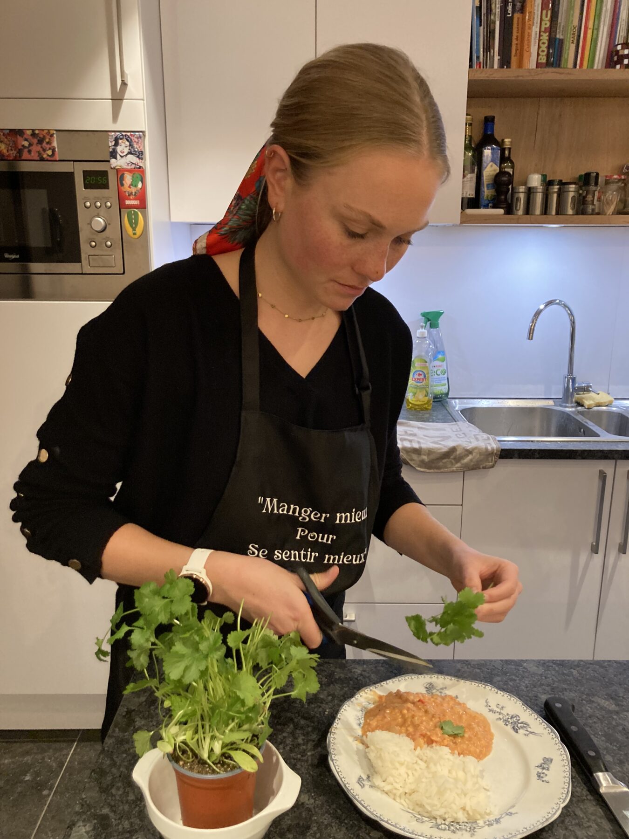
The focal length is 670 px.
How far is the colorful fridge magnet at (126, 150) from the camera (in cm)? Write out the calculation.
Edge pixels: (126, 132), (126, 168)
Real size ≈ 9.4 cm
Size in pixels = 168 − 132 = 36 px
Distance from the camera = focal length × real size / size in pixels = 670 × 9.4 / 36 = 174.9 cm
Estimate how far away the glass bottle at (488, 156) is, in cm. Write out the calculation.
Edge pixels: (488, 115), (487, 208)
Real size ≈ 29.8 cm
Size in pixels = √((488 − 487)² + (208 − 115)²) = 93 px
Distance from the camera = focal length × real size / size in pixels = 670 × 29.8 / 93 = 214.7 cm
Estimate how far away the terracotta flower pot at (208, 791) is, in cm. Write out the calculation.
Edge pixels: (178, 794), (254, 794)
Real size ≈ 6.7 cm
Size in pixels = 254 − 178 = 76 px
Distance from the camera = focal length × real size / size in pixels = 670 × 6.7 / 76 = 59.1 cm
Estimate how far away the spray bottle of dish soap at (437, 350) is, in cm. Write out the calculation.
Edge pixels: (432, 310), (439, 400)
Real size ≈ 31.6 cm
Size in pixels = √((439 − 432)² + (400 − 310)²) = 90 px
Distance from the camera = focal length × real size / size in pixels = 670 × 31.6 / 90 = 235.2 cm
